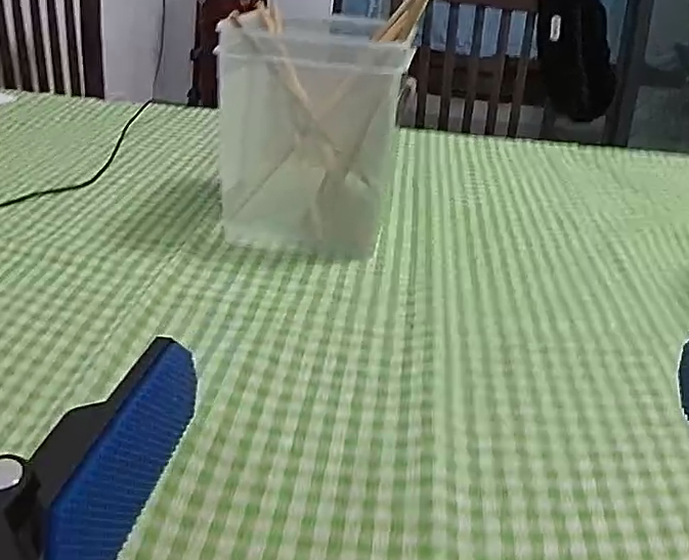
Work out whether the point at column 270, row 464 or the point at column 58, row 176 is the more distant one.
Of the point at column 270, row 464 and the point at column 58, row 176, the camera is farther from the point at column 58, row 176.
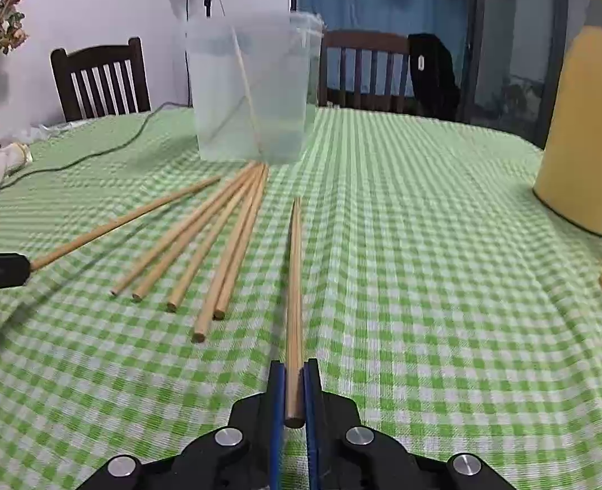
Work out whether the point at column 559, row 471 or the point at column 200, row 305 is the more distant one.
Of the point at column 559, row 471 and the point at column 200, row 305, the camera is farther from the point at column 200, row 305.
